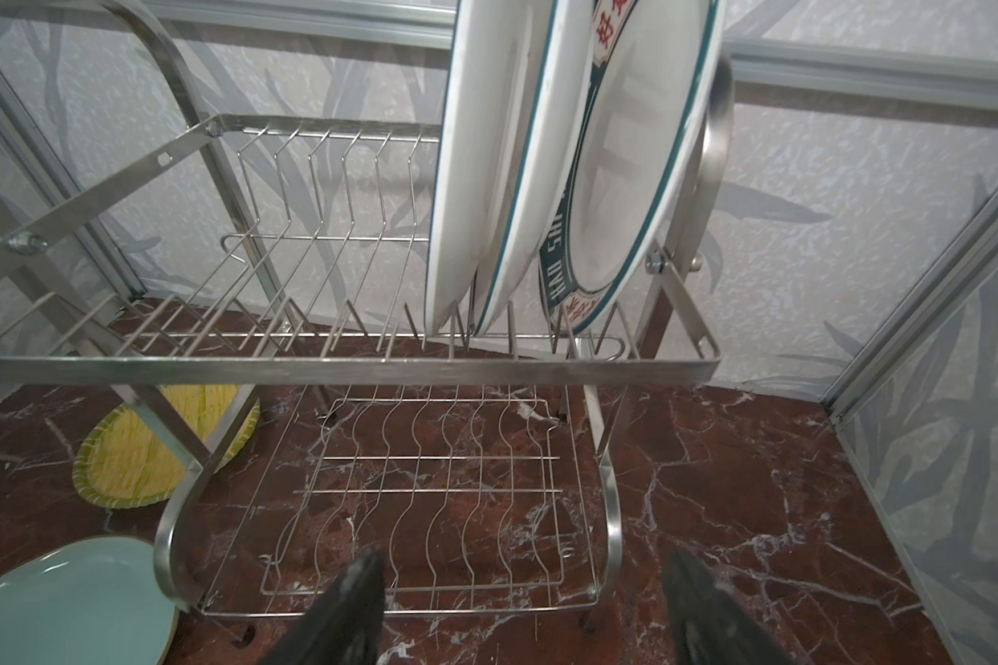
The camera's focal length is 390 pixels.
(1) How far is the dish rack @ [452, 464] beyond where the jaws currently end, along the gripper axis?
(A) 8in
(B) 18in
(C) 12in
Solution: (C)
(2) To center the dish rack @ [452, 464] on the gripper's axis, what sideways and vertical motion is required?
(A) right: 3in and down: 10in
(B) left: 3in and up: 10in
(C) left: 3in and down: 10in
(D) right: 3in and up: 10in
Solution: (C)
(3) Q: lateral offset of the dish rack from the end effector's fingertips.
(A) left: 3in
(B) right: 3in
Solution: (A)
